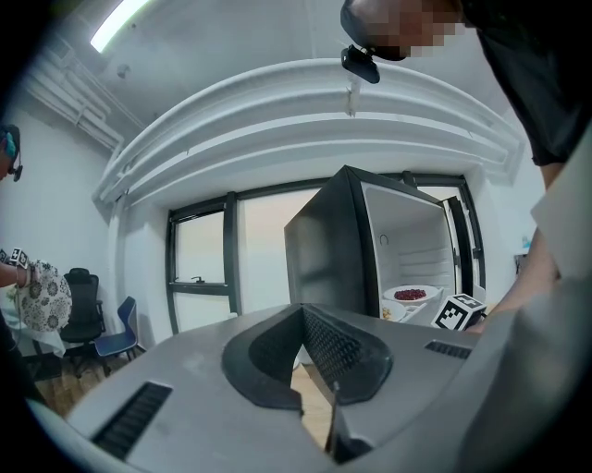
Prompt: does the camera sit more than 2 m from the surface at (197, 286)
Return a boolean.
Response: false

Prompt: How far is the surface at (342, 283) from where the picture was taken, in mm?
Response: approximately 183 mm

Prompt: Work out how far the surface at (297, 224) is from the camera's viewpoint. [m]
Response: approximately 0.348 m

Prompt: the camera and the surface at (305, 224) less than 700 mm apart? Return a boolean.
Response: true

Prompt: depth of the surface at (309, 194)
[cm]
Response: approximately 119.6 cm

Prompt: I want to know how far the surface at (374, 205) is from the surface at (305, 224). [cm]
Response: approximately 14.3 cm

